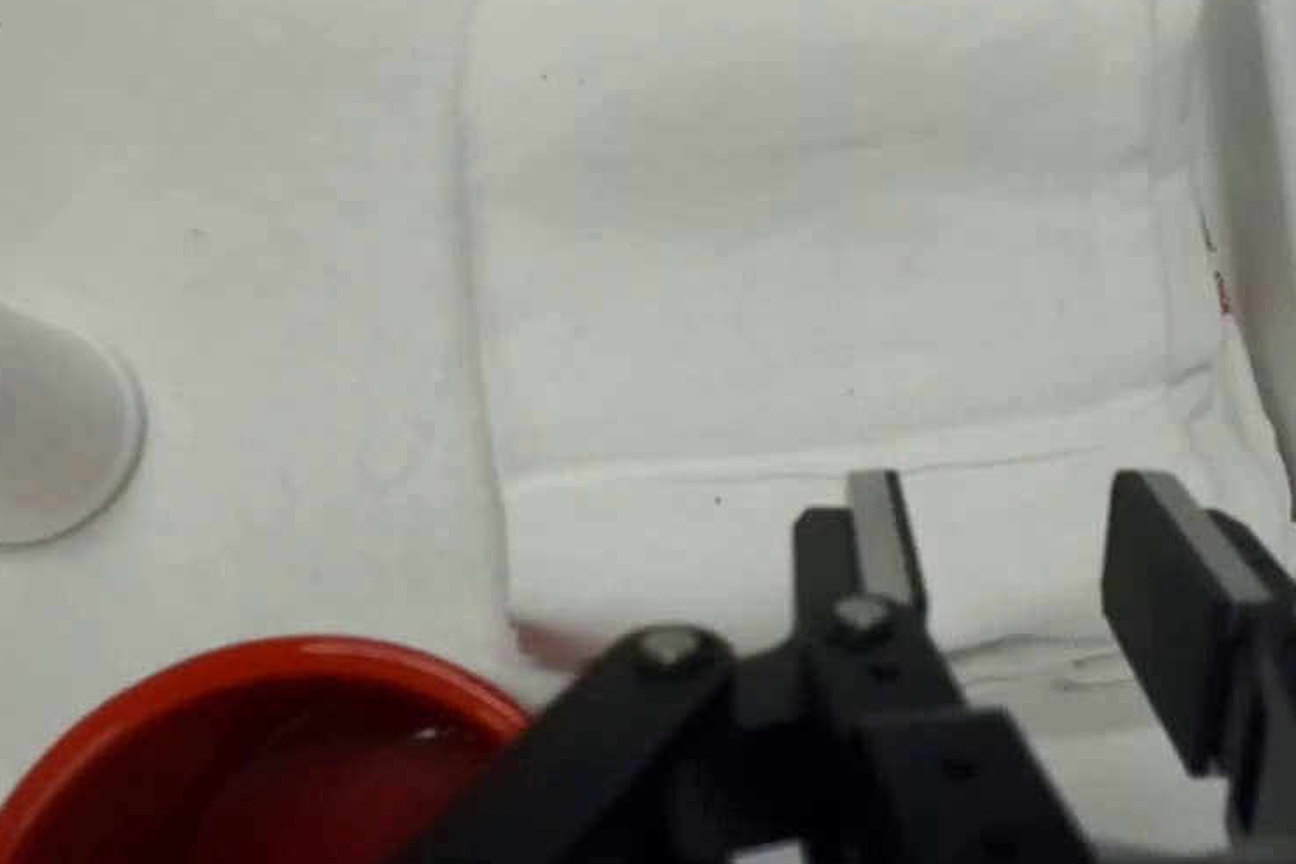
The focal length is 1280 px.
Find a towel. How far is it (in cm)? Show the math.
Location: (844, 255)
Opposite edges: (481, 356), (1216, 283)
Span in the image = √((1216 − 481)² + (356 − 283)²) = 739 px
Actual span ≈ 15.4 cm
Distance = focal length × actual span ÷ span in the image = 1280 × 15.4 ÷ 739 = 26.7 cm
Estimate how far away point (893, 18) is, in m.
0.28
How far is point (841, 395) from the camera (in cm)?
25.7
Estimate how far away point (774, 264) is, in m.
0.26
